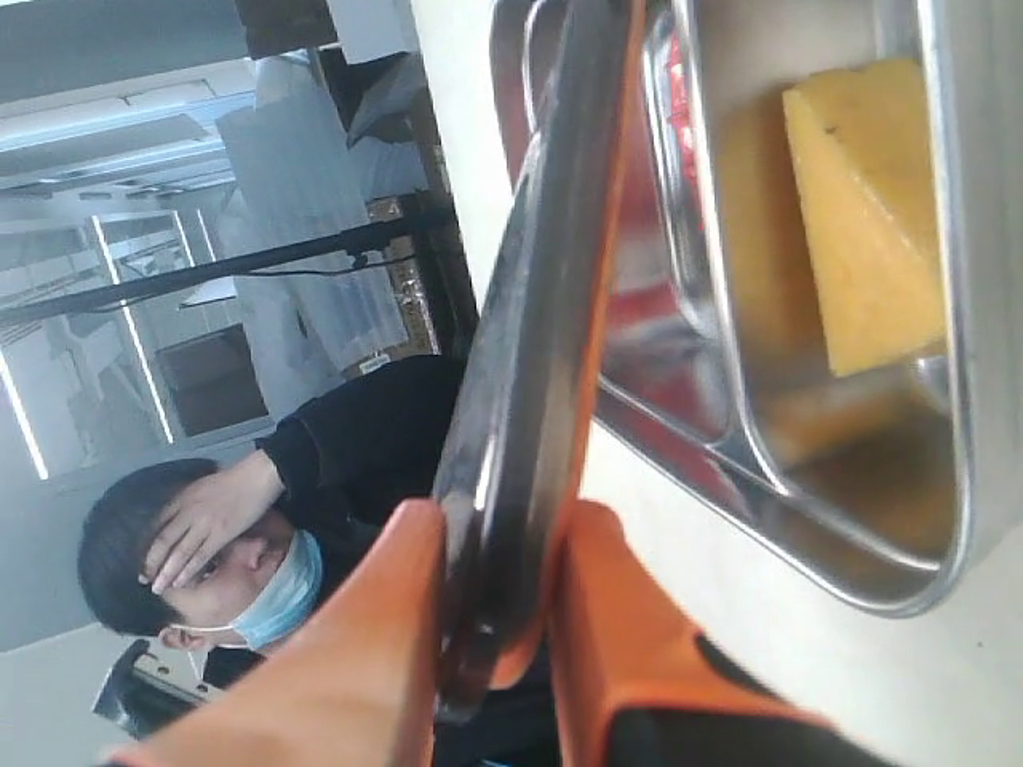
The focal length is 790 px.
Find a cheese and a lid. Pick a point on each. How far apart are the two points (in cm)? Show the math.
Cheese: pixel (873, 210), depth ~ 15.8 cm
Lid: pixel (545, 318), depth ~ 9.2 cm
Gap in the image plane ~ 7.3 cm
Depth gap = 15.8 - 9.2 = 6.6 cm
Distance = sqrt(gap in the image plane**2 + depth gap**2) = sqrt(7.3**2 + 6.6**2) = 9.8 cm
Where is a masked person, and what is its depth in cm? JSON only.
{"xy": [206, 544], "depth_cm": 85.5}
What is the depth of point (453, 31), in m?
0.601
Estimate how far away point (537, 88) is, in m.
0.292
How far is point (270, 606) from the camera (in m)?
0.883
